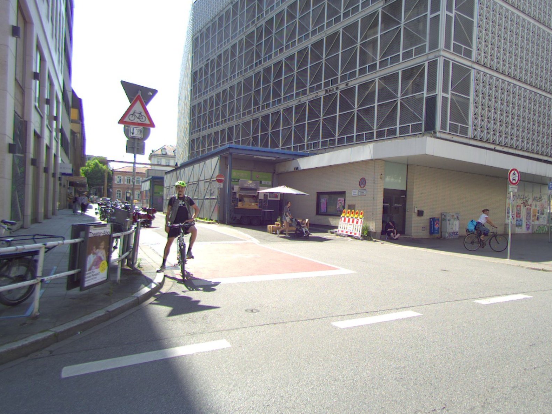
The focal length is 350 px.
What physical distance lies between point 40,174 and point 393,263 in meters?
17.3

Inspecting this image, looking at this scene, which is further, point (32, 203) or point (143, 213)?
point (143, 213)

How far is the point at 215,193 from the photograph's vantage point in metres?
24.6

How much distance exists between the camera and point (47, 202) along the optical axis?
837 inches

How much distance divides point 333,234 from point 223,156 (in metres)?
10.7

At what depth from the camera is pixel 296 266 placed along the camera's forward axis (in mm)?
8883

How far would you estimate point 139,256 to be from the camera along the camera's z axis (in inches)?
371

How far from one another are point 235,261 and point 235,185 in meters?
14.6

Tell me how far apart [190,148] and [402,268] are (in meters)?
39.6

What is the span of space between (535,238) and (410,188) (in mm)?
7808

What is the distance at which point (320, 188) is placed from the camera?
2173 cm

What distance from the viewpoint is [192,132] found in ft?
145

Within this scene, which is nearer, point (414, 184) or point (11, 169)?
point (11, 169)

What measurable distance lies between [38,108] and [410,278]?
61.5 feet

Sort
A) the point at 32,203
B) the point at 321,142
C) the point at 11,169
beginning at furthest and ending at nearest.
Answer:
the point at 321,142
the point at 32,203
the point at 11,169

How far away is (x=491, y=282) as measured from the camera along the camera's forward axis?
7470 millimetres

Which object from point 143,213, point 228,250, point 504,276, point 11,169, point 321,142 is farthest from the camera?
point 321,142

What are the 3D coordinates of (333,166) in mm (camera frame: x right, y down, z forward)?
(3471, -2349, 20499)

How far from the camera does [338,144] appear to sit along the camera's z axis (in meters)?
23.6

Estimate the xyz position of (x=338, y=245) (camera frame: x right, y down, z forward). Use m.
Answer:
(2.48, 1.46, 13.50)

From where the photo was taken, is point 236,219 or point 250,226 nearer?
point 250,226

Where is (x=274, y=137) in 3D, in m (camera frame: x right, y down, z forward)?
(-0.14, -5.82, 29.95)

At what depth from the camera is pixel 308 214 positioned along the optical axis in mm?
22766
